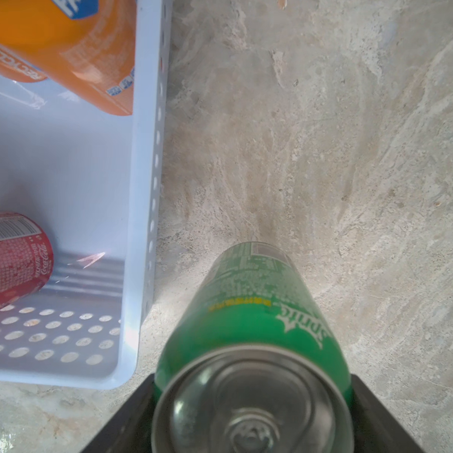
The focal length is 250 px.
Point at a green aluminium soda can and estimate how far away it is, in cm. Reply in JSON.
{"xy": [255, 387], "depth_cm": 6.9}
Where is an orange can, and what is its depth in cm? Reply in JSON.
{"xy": [74, 36], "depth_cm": 10.3}
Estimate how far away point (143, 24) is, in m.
0.117
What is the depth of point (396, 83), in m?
0.207
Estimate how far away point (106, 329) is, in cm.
19.0
